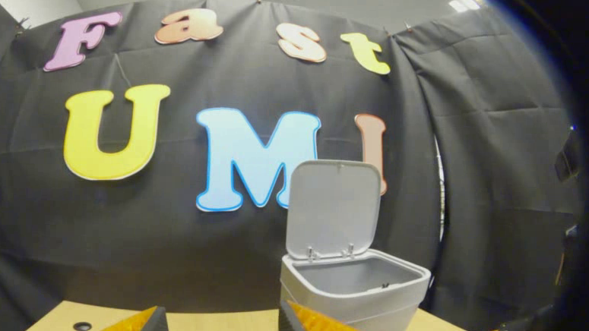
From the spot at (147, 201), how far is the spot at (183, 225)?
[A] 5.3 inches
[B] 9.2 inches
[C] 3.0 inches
[A]
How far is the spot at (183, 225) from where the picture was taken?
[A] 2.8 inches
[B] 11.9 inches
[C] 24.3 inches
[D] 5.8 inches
[C]
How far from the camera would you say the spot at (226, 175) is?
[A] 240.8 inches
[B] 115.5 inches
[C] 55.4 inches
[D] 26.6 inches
[D]
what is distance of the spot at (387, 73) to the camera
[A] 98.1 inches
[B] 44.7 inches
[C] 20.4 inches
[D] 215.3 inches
[B]
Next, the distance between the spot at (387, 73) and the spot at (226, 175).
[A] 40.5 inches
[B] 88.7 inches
[A]
